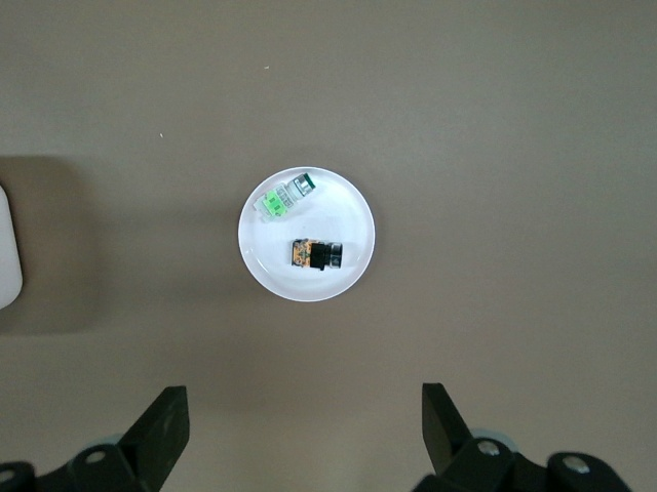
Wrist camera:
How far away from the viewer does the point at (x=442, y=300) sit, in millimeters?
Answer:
Around 566 mm.
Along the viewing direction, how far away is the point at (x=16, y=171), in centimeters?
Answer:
About 54.4 cm from the camera.
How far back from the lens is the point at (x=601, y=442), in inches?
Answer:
Roughly 23.6 in from the viewpoint.
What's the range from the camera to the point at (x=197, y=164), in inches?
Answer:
The depth is 21.2 in.
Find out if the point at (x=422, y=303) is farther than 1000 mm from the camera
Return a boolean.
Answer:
False
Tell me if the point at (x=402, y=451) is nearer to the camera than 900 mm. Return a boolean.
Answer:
True
